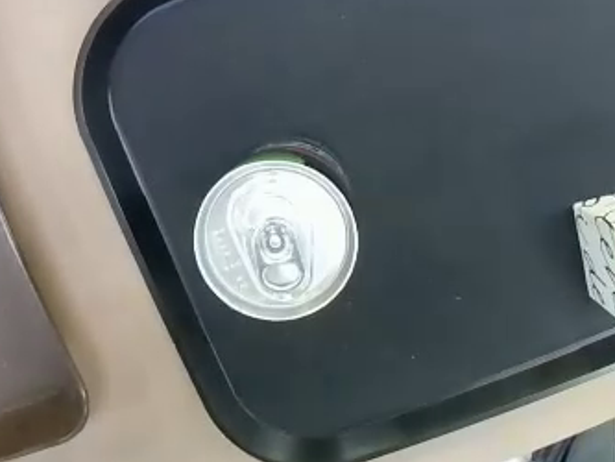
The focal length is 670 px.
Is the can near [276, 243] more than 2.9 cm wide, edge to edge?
yes
